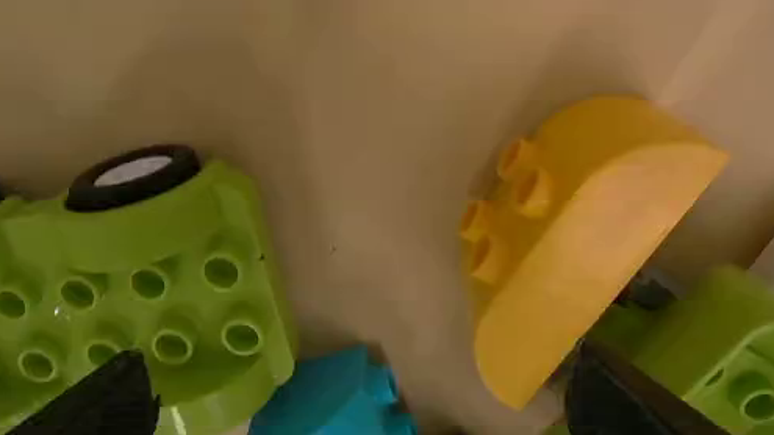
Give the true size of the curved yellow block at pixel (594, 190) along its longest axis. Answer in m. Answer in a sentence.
End to end, the curved yellow block at pixel (594, 190) spans about 0.055 meters.
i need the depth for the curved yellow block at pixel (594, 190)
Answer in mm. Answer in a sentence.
In camera coordinates, the curved yellow block at pixel (594, 190) has a depth of 110 millimeters.
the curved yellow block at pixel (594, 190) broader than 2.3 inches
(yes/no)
No
